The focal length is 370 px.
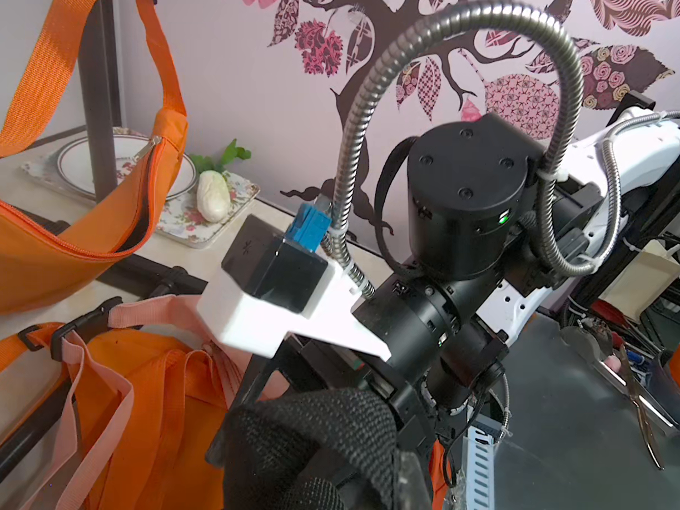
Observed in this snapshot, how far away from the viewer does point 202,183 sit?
695 mm

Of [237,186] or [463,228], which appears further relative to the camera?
[237,186]

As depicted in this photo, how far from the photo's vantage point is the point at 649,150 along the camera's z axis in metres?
0.283

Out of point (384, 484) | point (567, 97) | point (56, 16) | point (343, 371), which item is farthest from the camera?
point (56, 16)

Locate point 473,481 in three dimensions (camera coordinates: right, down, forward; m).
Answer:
(0.169, 0.266, 0.439)

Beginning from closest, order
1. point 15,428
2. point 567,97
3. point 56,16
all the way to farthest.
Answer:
point 567,97
point 56,16
point 15,428

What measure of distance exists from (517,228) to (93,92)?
421mm

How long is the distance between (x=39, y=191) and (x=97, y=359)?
355 mm

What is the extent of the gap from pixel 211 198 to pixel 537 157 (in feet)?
1.890

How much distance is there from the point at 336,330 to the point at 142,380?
303mm

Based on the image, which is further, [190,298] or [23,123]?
[190,298]

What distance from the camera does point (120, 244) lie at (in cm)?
40.4

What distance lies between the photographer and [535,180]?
0.586 ft

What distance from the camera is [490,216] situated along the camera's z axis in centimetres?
16.6

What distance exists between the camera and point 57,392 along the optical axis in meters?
0.387

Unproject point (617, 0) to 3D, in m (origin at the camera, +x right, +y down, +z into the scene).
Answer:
(0.408, -0.349, 0.515)

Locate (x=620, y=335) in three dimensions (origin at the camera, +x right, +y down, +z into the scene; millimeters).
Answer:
(626, 167, 756)

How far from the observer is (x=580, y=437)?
529 millimetres

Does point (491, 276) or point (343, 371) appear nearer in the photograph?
point (343, 371)

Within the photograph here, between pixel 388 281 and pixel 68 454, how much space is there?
0.306 m

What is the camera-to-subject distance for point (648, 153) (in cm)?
28.4

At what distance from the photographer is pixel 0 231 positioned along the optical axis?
30.3 centimetres

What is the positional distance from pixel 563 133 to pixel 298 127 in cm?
65.1
